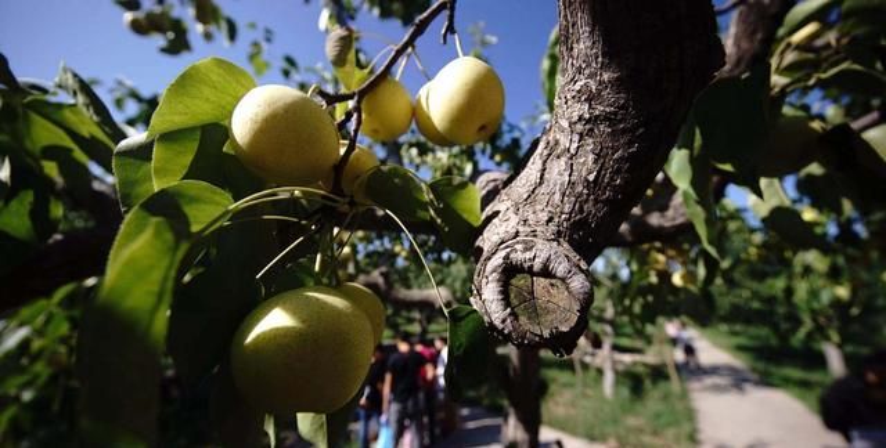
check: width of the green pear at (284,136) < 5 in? Yep.
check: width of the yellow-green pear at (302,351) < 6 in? Yep.
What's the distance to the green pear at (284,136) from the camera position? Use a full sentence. Along the camera's viewing axis, the green pear at (284,136) is 12.8 in out.
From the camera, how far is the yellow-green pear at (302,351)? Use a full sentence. In this image, the depth of the yellow-green pear at (302,351) is roughly 11.1 in.
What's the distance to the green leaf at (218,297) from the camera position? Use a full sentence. Looking through the camera, the green leaf at (218,297) is about 12.2 in away.
